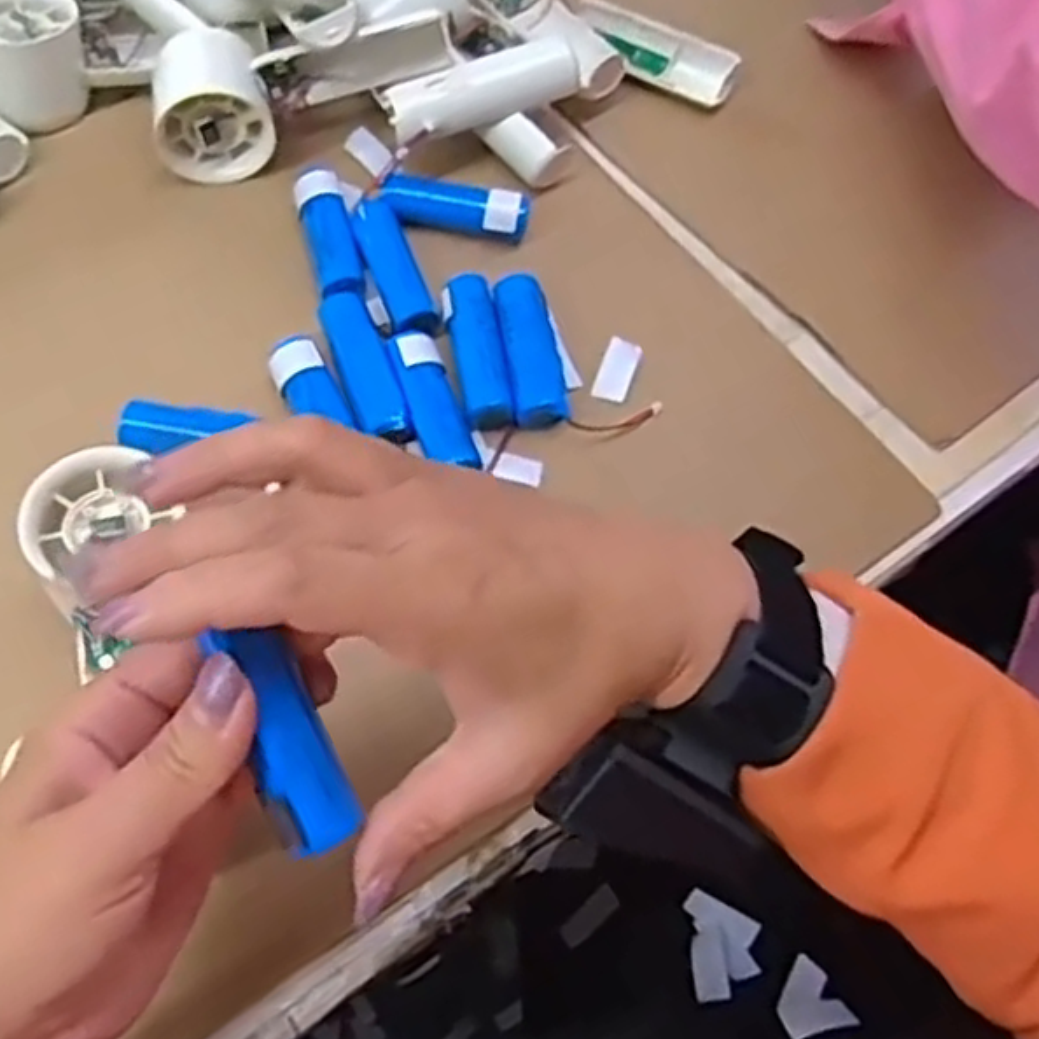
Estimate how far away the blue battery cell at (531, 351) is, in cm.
49.7
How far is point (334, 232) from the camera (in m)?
0.52
